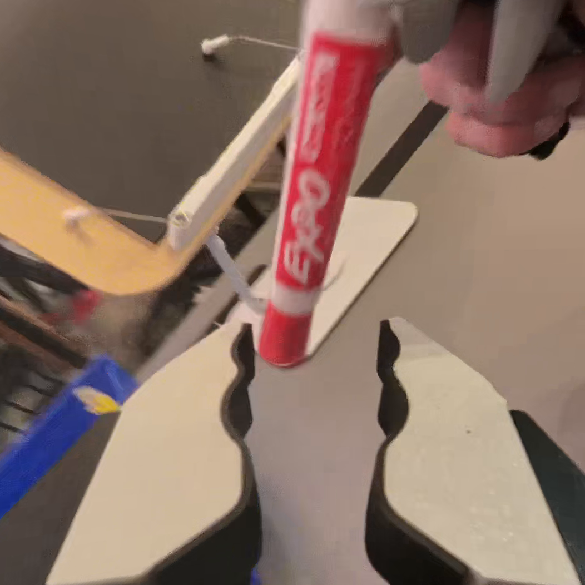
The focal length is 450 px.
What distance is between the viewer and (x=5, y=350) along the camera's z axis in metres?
2.086

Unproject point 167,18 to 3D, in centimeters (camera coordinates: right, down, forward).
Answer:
(-11.2, -24.5, 46.6)

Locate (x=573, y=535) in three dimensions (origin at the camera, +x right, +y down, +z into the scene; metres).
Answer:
(0.043, 0.037, 0.060)

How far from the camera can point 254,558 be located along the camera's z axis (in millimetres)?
72

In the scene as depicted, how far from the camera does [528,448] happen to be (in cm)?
7.7

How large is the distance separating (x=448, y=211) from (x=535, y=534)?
1.440ft

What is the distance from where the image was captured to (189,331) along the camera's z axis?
24.35 inches

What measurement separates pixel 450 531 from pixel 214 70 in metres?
0.452

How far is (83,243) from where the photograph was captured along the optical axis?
37.3cm

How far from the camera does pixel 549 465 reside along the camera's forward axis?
7.3 centimetres

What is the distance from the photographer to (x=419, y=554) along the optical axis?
6.0 cm

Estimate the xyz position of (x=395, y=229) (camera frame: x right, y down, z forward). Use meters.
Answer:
(0.113, -0.061, 0.490)

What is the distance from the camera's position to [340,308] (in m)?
0.461

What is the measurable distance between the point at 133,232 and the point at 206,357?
29.5cm

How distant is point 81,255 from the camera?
0.370 m
